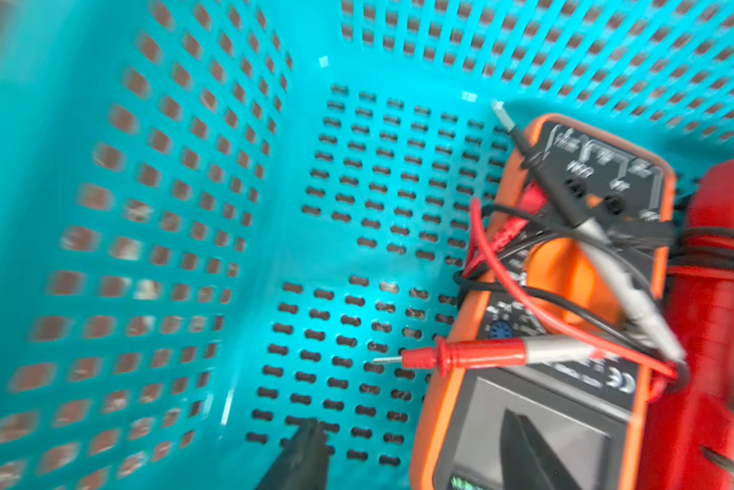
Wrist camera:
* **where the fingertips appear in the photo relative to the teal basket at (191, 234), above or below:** below
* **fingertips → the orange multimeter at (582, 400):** 0.083 meters
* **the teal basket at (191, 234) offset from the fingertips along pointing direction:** 0.058 meters
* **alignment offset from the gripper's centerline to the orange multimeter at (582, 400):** right by 0.065 meters / down by 0.037 meters
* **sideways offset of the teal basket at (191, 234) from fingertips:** left by 0.081 meters
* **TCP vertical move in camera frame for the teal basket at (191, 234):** up
